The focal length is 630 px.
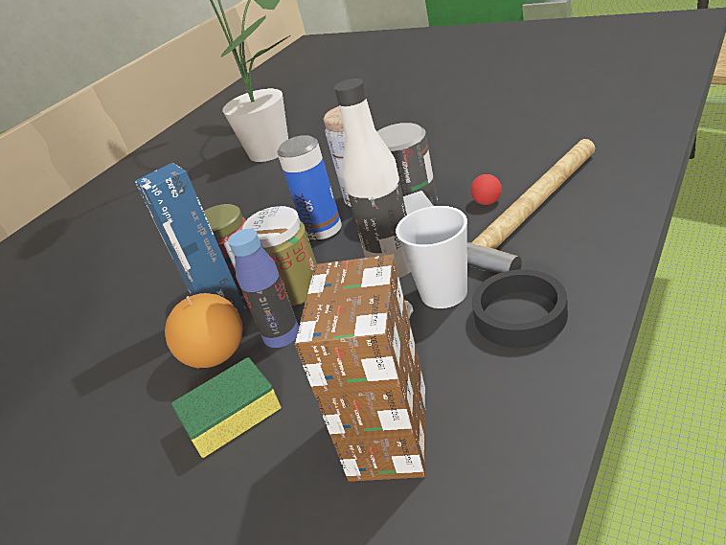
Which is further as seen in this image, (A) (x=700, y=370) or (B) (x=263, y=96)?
(A) (x=700, y=370)

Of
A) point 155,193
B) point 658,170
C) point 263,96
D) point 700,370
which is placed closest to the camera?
point 155,193

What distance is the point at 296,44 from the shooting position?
5.366ft

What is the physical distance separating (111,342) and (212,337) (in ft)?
0.644

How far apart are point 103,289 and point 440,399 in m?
0.527

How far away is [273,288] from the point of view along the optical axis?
66.0 cm

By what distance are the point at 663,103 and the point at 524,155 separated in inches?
9.19

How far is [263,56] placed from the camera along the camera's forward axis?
157.4 centimetres

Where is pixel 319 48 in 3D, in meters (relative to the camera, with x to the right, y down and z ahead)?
(-0.108, -0.554, 1.564)

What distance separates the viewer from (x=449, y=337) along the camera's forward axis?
652 mm

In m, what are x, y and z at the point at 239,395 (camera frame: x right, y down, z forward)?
(-0.117, 0.117, 0.606)

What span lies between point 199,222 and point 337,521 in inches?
13.71

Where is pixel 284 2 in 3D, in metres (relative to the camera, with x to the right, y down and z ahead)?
(-0.199, -0.688, 1.613)

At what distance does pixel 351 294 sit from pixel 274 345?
249 mm

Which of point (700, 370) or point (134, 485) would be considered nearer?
point (134, 485)

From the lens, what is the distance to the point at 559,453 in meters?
0.517

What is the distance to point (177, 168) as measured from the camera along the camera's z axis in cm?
66.8

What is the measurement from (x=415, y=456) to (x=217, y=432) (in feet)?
0.640

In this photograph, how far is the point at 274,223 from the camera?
710 mm

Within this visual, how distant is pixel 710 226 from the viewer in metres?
1.765

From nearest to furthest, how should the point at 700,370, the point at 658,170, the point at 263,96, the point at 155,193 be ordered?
1. the point at 155,193
2. the point at 658,170
3. the point at 263,96
4. the point at 700,370

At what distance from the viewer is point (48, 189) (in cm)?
113.9

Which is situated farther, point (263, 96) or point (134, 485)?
point (263, 96)
